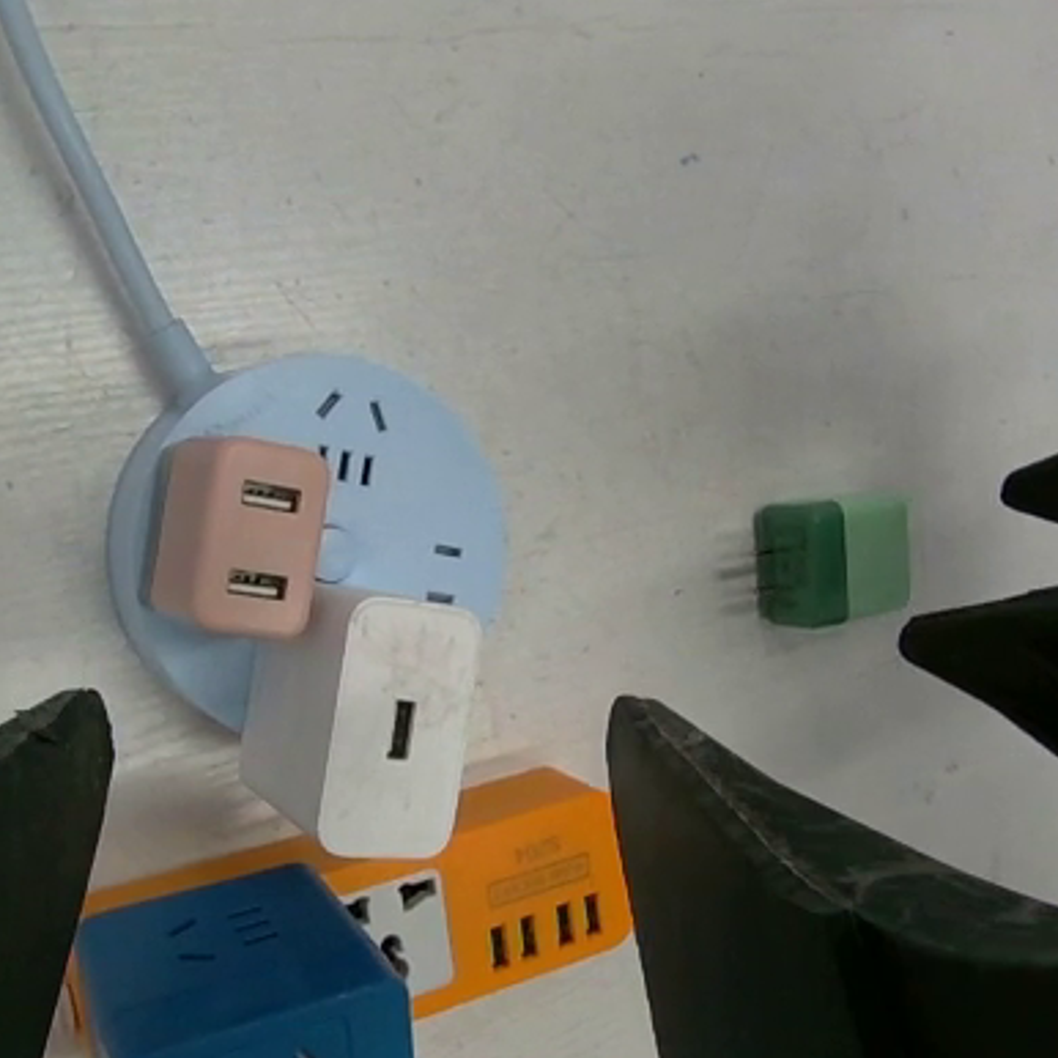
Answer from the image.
> What's the actual width across the green plug at (x=831, y=560) in centimeters? Digits only.
4.9
> How far into the scene is the blue cube socket at (x=253, y=1026), counting from the camera in centimeters? Digits only.
20.5
> In the actual world, the green plug at (x=831, y=560) is how far from the blue cube socket at (x=253, y=1026) in centimeters? Digits only.
23.8
> Estimate the camera's range to the green plug at (x=831, y=560). (in centimeters) Digits only.
34.5
